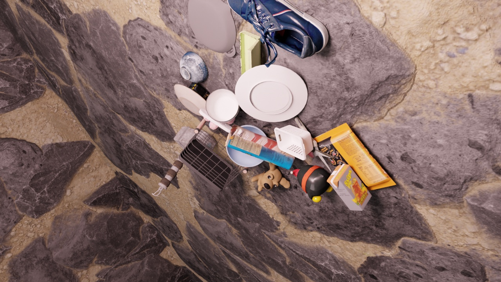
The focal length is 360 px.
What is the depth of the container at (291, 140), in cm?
109.6
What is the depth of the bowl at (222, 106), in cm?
122.6
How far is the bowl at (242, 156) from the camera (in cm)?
126.2
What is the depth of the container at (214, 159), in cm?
134.0
